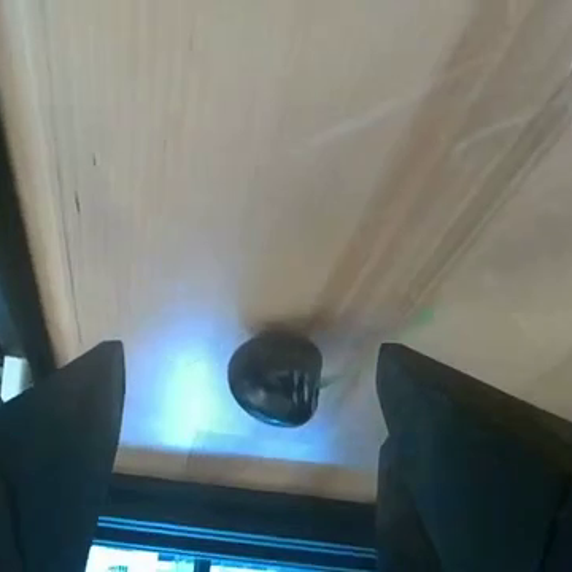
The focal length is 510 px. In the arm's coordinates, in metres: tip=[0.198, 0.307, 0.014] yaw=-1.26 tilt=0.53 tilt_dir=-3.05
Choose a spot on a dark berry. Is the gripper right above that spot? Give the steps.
Dark berry: at (275, 378)
Spot straight below the gripper: (272, 295)
Gap right in the picture ≈ 0.003 m
Gap up in the picture ≈ -0.014 m
Picture right, in the arm's axes = (cos(yaw), sin(yaw)) = (cos(-1.26), sin(-1.26)) = (0.306, -0.952)
Picture up, in the arm's axes = (-sin(yaw), cos(yaw)) = (0.952, 0.306)
Move = gap right × picture right + gap up × picture up = 0.003 × (0.306, -0.952) + (-0.014) × (0.952, 0.306) = (-0.012, -0.007) m
New position = tip + move = (0.198, 0.307) + (-0.012, -0.007) = (0.186, 0.300) m
Length of the move = √((-0.012)² + (-0.007)²) = 0.014 m
Lined up (within 0.02 m)? 0.014 < 0.02, so yes
